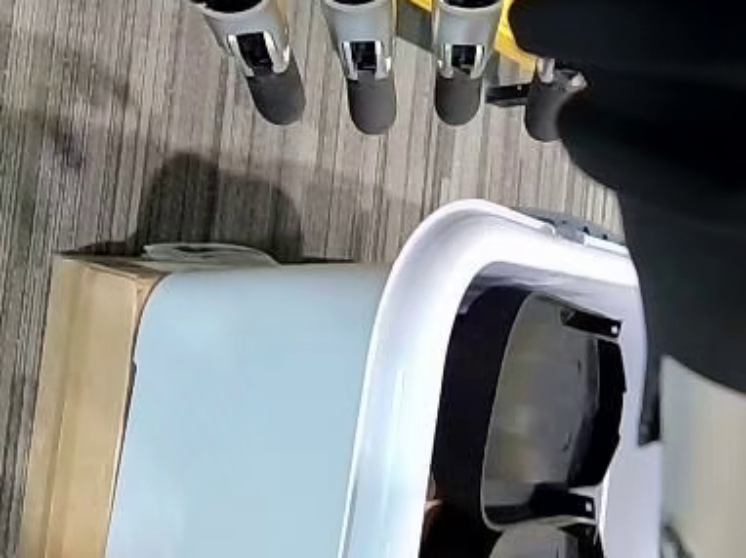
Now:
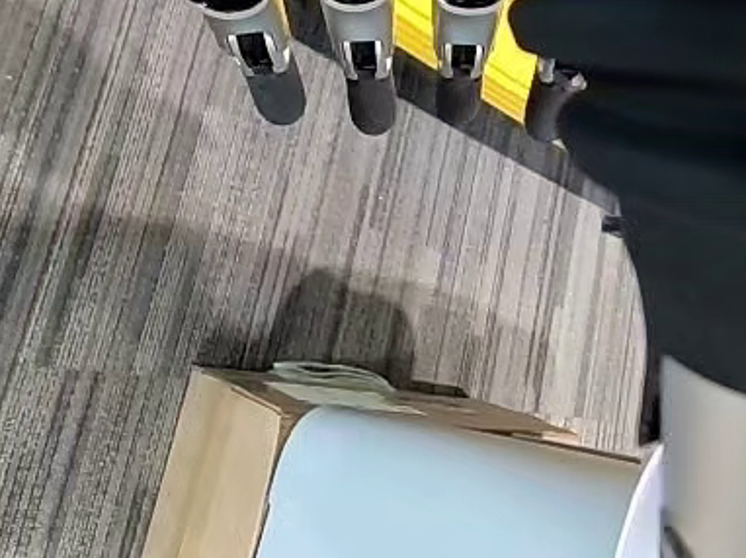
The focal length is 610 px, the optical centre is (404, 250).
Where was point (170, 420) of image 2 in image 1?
[38, 309]
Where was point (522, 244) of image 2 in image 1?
[402, 116]
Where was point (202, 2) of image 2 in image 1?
on the gripper
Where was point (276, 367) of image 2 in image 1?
[147, 250]
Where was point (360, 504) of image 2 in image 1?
[202, 341]
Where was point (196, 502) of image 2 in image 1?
[71, 379]
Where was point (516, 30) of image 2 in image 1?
on the gripper
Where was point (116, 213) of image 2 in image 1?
out of view
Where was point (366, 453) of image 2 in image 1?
[204, 296]
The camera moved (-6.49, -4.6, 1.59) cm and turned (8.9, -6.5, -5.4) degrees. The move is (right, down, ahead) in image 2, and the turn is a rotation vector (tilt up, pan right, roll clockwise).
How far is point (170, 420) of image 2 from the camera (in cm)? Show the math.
Match in image 1: (38, 309)
Lens distortion: small
Without the rotation = (38, 309) rotated by (-8.9, 6.5, 5.4) degrees = (112, 370)
Shift in x = 112 − 170 = -58 px
Pixels from centre = 112 − 404 = -292 px
Depth = (focal length × move right − pixels from centre × move ahead) ÷ shift = (610 × (-6.49) − (-292) × 1.59) ÷ (-58) = (-3958.9 − (-464.28)) ÷ (-58) = -3494.62 ÷ (-58) = 60.3 cm
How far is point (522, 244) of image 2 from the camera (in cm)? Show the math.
Match in image 1: (402, 116)
Lens distortion: small
Without the rotation = (402, 116) rotated by (-8.9, 6.5, 5.4) degrees = (479, 216)
Shift in x = 479 − 522 = -43 px
Pixels from centre = 479 − 404 = 75 px
Depth = (focal length × move right − pixels from centre × move ahead) ÷ shift = (610 × (-6.49) − 75 × 1.59) ÷ (-43) = (-3958.9 − 119.25) ÷ (-43) = -4078.15 ÷ (-43) = 94.8 cm
